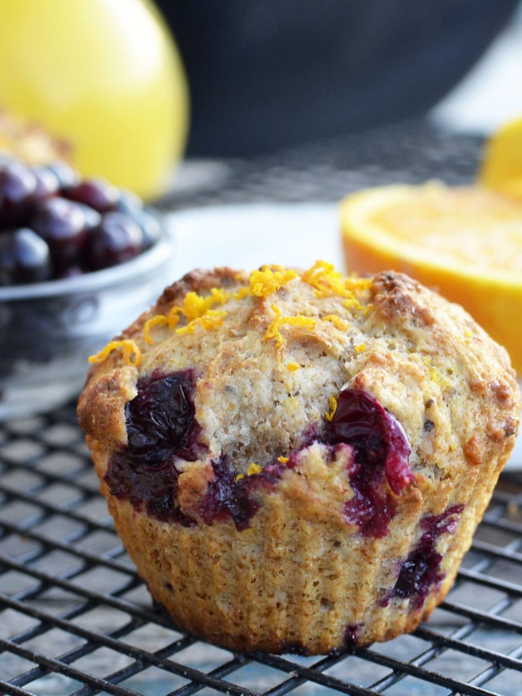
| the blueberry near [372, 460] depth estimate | 219 millimetres |
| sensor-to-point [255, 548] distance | 227 millimetres |
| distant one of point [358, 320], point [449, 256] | point [449, 256] |
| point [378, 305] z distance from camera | 238 millimetres |
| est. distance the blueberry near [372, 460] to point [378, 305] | 31 millimetres |
